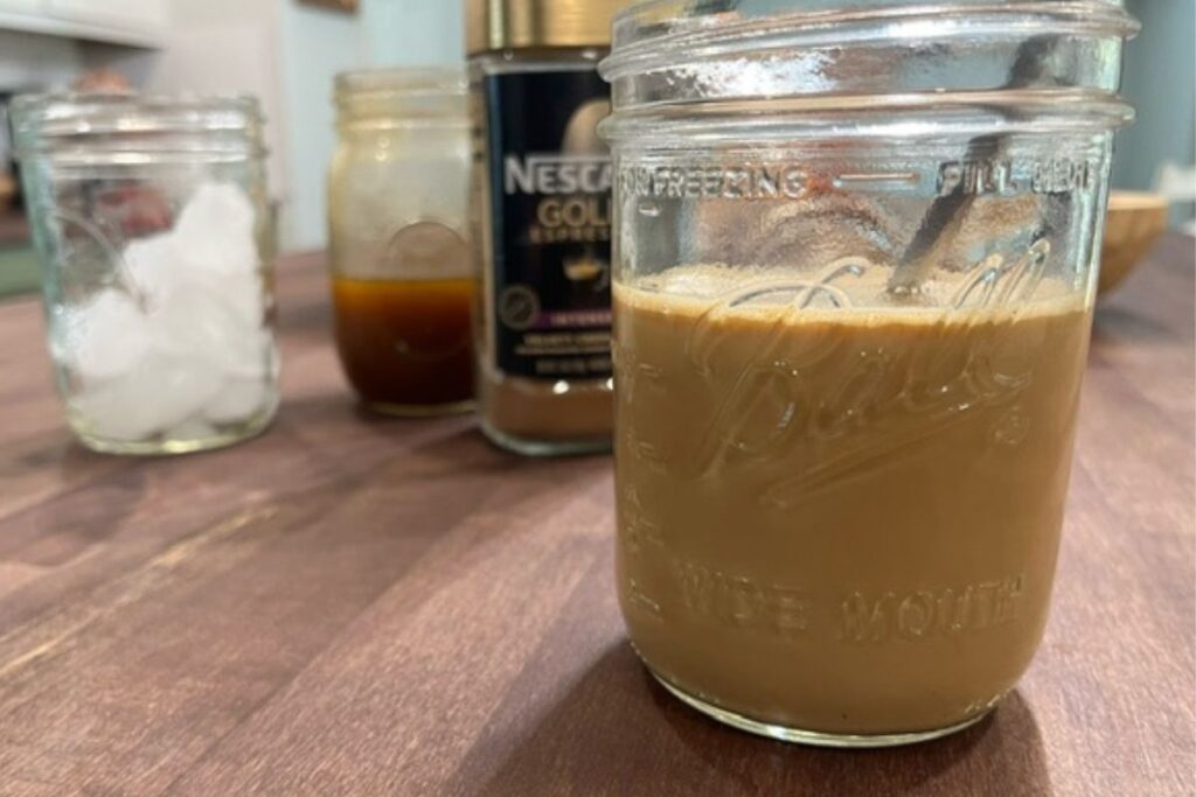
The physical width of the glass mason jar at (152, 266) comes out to 7.2 cm.
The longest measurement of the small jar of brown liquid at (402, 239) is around 11.8 cm.
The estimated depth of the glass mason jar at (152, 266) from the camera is 51.7 cm.
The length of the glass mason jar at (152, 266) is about 11.3 cm.
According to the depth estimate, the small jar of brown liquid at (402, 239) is 56.1 cm from the camera.
